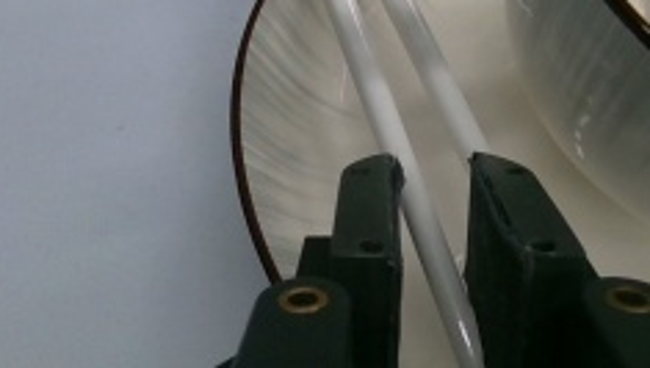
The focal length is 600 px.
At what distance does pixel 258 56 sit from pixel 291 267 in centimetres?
4.6

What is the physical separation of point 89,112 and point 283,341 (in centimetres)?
11.4

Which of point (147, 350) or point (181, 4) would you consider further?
point (181, 4)

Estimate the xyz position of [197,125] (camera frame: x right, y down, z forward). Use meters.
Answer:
(-0.032, -0.015, 0.155)

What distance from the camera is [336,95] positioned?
0.486 feet

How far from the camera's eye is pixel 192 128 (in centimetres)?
15.5

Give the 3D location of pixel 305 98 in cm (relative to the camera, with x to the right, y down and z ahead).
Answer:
(-0.4, -2.0, 14.1)

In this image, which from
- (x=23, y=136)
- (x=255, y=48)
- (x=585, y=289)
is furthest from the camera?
(x=23, y=136)

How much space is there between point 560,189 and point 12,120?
136 millimetres

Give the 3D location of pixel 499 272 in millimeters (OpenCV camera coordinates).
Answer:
(23, 12, 78)

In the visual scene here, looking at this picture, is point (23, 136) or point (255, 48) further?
point (23, 136)

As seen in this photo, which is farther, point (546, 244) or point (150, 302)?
point (150, 302)

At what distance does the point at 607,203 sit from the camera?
14.1cm

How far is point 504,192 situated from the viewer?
0.287 ft

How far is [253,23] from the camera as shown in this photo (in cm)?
13.0

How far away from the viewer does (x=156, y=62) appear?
0.538 ft

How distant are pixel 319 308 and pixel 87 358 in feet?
0.264

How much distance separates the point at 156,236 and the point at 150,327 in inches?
0.83

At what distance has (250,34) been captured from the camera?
12.8cm

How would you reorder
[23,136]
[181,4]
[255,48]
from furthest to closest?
[181,4], [23,136], [255,48]

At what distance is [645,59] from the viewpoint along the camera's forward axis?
0.266 feet

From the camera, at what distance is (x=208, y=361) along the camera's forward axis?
129 mm

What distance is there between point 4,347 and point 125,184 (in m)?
0.042
